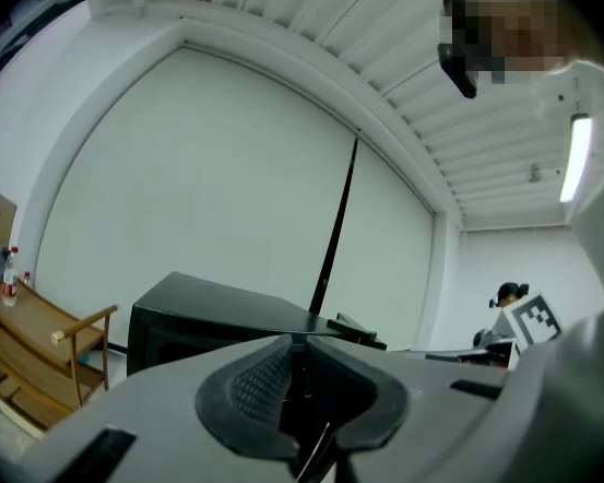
Question: Distance from the spot at (395, 267) to the fridge at (209, 311) (m)?
Answer: 1.72m or so.

Question: So which is further, the fridge at (209, 311) or the spot at (433, 148)?
Answer: the spot at (433, 148)

Question: Tell me the distance from the camera to the spot at (395, 267). Measure in m.
Answer: Looks like 1.52m.

Question: How much distance separates the camera from the spot at (430, 139) (m)?
Answer: I'd estimate 1.43m.

Question: Along the viewing direction, how far away is the spot at (358, 211) (m)?
Answer: That's 1.31m.

Question: Estimate the distance that separates the spot at (312, 103) and the spot at (332, 192). Measure in m.
Answer: roughly 0.84m

